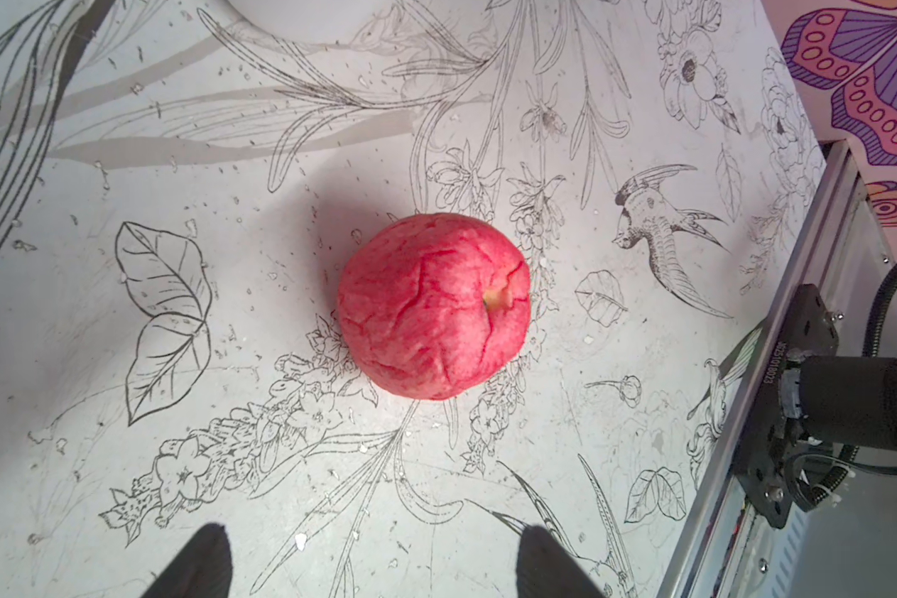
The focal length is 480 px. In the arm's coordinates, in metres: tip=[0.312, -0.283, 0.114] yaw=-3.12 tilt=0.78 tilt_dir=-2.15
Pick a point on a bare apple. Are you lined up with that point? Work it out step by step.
Bare apple: pixel (434, 306)
Going straight down, the gripper lands at: (247, 461)
Gap right in the image ≈ 0.043 m
Gap up in the image ≈ 0.052 m
Image right, in the arm's axes = (cos(yaw), sin(yaw)) = (cos(-3.12), sin(-3.12)) = (-1.000, -0.022)
Image up, in the arm's axes = (-sin(yaw), cos(yaw)) = (0.022, -1.000)
Move = gap right * image right + gap up * image up = 0.043 * (-1.000, -0.022) + 0.052 * (0.022, -1.000) = (-0.042, -0.053) m
Goal = tip + move = (0.312, -0.283) + (-0.042, -0.053) = (0.270, -0.336) m
Length of the move = sqrt((-0.042)^2 + (-0.053)^2) = 0.068 m
Lined up (within 0.02 m)? 0.068 >= 0.02, so no
